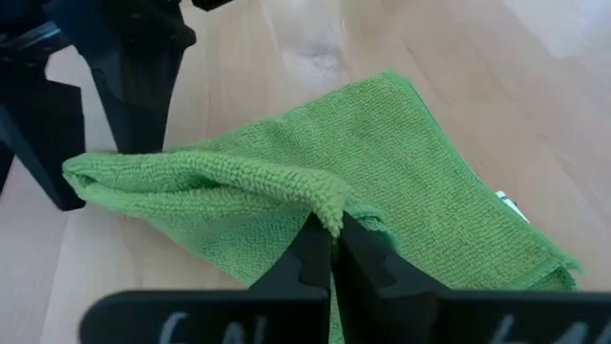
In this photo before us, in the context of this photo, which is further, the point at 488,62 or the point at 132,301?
the point at 488,62

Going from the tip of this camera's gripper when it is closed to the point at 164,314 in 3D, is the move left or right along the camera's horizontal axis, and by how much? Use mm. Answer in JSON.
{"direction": "left", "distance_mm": 26}

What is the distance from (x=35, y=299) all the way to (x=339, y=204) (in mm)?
169

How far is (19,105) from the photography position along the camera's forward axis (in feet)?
0.465

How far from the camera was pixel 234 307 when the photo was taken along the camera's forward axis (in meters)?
0.034

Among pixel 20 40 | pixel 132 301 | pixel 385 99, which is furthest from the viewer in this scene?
pixel 385 99

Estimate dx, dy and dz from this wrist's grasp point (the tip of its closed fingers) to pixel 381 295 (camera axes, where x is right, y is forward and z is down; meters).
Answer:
(0.004, -0.052, 0.004)

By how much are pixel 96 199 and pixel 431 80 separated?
206 millimetres

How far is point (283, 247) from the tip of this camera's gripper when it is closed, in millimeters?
49

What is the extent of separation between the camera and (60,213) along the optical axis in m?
0.181

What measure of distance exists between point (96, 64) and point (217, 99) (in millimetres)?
93

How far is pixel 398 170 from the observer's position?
178mm

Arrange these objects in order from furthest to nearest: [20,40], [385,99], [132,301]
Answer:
[385,99], [20,40], [132,301]

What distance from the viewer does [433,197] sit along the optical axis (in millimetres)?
168

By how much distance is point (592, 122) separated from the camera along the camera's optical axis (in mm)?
184

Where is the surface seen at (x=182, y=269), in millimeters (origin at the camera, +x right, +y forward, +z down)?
(-61, 158, 50)

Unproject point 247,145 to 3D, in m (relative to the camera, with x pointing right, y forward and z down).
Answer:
(-0.034, 0.193, -0.016)

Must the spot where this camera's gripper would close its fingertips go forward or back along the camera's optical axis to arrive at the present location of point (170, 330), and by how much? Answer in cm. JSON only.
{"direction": "back", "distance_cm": 7.4}

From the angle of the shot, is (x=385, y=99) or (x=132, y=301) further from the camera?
(x=385, y=99)

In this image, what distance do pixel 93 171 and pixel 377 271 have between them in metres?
0.124

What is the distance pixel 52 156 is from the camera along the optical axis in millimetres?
145

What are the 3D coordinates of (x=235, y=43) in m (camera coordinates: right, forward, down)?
(-0.053, 0.245, -0.102)

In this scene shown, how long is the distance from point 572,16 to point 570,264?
200 millimetres

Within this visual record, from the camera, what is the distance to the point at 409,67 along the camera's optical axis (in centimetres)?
21.8

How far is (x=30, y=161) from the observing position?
0.140m

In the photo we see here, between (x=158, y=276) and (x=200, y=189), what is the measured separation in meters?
0.069
